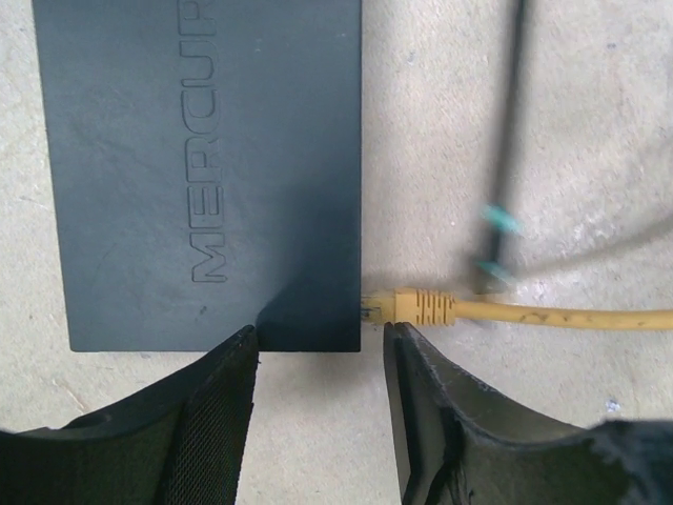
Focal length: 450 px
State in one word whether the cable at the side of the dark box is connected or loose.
Connected
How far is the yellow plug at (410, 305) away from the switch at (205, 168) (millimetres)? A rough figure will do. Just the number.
81
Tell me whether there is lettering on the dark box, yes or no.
Yes, there is raised lettering.
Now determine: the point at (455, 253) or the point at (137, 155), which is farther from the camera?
point at (455, 253)
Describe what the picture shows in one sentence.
Two black gripper fingers reach toward a yellow cable's plug at the side of a dark box with raised lettering, on a pale speckled surface, with a blurry dark rod-like object nearby.
